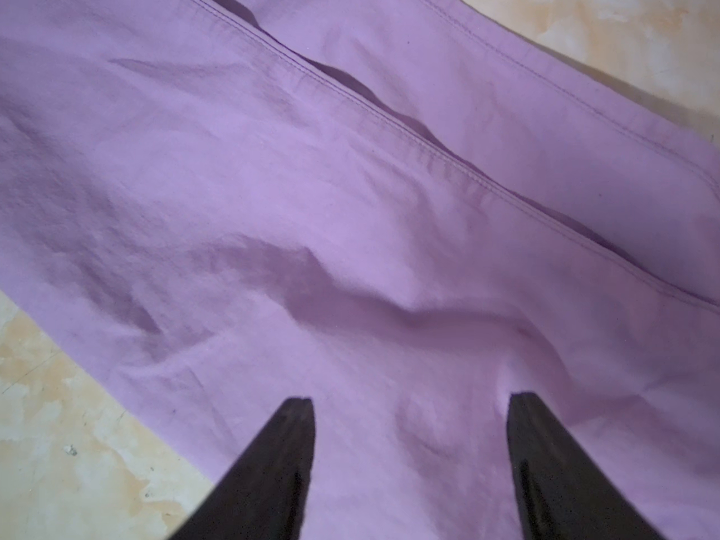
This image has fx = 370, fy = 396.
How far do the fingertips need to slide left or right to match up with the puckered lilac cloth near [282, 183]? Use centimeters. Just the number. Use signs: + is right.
-6.0

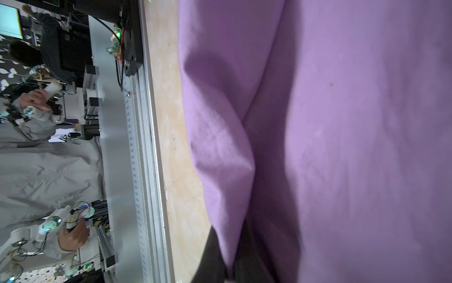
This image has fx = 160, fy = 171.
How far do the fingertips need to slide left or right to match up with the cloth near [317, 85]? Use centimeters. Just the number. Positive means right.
3.3

